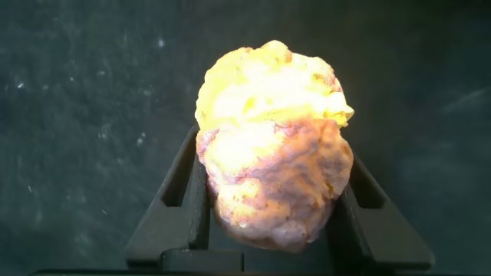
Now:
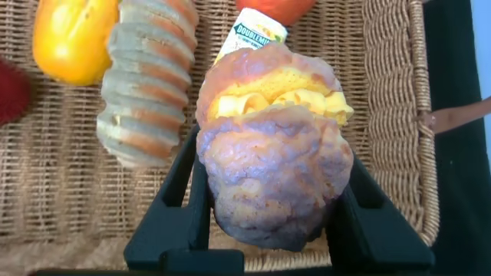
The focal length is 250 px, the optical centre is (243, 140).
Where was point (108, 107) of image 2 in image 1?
out of view
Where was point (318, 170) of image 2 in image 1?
moved
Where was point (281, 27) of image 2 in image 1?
out of view
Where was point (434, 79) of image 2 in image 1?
out of view
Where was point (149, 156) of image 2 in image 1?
out of view
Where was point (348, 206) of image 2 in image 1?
on the gripper
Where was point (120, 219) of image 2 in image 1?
out of view
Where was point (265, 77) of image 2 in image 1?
moved
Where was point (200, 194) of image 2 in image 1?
on the gripper
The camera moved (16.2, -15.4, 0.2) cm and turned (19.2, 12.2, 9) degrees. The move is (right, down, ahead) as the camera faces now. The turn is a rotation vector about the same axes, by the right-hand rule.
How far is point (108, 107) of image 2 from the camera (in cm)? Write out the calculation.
Match in image 1: out of view, so can't triangulate
Depth by eye ≈ 16.0 cm
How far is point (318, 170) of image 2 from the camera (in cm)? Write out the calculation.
Match in image 1: it moved, so can't triangulate
Depth by eye ≈ 7.8 cm
